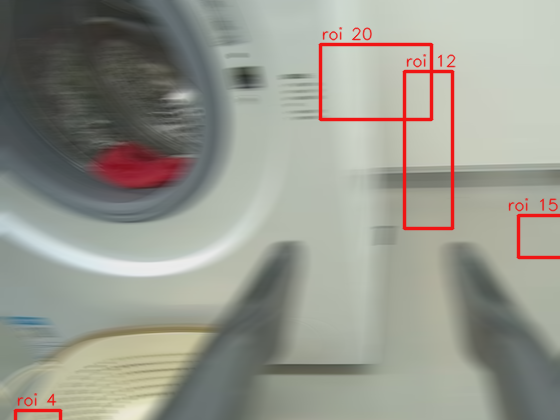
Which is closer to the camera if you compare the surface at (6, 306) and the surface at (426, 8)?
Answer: surface at (6, 306)
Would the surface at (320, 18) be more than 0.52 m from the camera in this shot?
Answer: nope
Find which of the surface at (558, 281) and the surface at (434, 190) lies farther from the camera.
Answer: surface at (434, 190)
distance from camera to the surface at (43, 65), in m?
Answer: 0.698
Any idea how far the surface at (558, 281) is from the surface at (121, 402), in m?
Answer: 0.784
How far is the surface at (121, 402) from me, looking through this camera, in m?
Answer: 0.621
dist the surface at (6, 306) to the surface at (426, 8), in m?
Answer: 0.945
